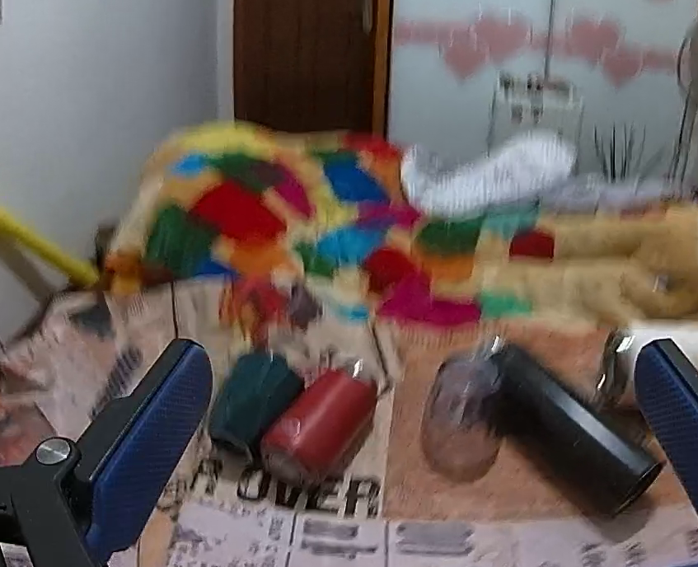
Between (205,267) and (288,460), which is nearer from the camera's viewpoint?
(288,460)

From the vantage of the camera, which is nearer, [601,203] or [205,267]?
[205,267]

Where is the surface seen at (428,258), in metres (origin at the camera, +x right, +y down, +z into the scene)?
(0.144, -0.045, 0.907)

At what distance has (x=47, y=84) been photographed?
134.1 centimetres

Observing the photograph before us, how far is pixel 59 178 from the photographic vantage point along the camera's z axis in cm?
150.1

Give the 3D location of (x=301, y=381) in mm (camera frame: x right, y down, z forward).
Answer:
(-45, 91, 463)

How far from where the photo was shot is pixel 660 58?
1.85 m

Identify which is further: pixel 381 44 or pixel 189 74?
pixel 189 74

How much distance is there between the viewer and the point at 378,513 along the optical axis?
0.39m

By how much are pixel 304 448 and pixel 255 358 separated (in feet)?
0.33

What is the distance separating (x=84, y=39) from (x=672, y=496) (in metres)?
1.96

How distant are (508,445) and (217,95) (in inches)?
113.92

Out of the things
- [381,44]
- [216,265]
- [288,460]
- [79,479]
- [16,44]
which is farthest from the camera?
[381,44]

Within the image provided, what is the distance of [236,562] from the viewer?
0.35 meters

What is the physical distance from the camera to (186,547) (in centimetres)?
36.1

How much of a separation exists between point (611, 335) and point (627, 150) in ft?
6.73

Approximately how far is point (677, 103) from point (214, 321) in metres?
2.30

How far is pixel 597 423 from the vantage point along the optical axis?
0.37 metres

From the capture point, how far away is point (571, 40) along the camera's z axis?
6.260 feet

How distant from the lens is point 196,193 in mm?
887

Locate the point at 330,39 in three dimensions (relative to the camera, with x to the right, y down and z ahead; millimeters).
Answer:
(-132, -1357, 2625)

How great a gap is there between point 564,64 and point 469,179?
1301 mm

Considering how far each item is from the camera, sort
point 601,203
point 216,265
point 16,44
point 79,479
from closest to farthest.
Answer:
1. point 79,479
2. point 216,265
3. point 601,203
4. point 16,44
